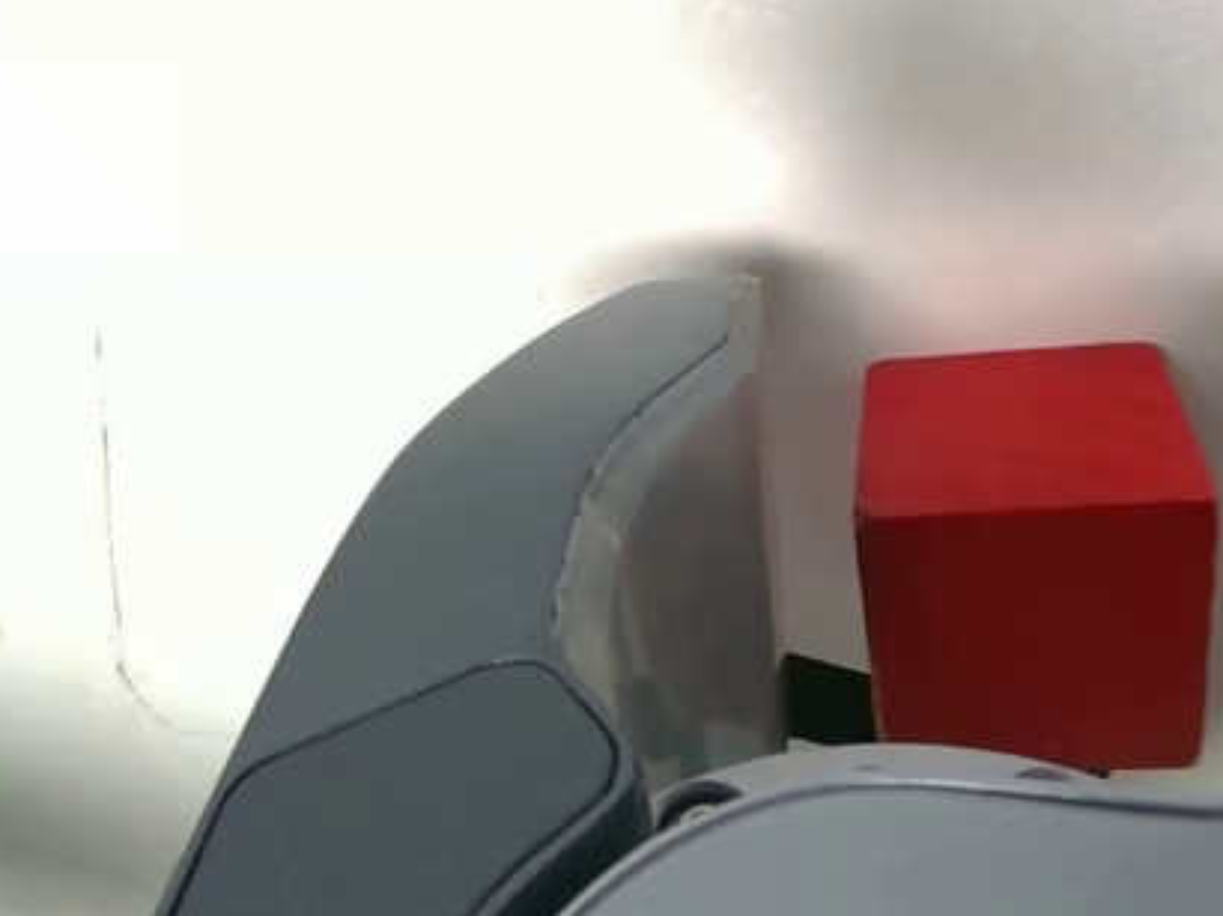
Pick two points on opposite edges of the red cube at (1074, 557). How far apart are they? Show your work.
True size ≈ 3.8 cm
Opposite edges: (857, 557), (1215, 557)
Size in the image = 1215 - 857 = 358 px
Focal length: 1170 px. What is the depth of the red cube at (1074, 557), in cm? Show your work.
Depth = focal length × true size / size in the image = 1170 × 3.8 / 358 = 12.4 cm
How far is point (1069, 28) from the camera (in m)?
0.141
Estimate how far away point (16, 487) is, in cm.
19.7
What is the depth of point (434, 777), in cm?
6.9
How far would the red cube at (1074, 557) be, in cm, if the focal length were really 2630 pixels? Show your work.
Depth = focal length × true size / size in the image = 2630 × 3.8 / 358 = 27.9 cm
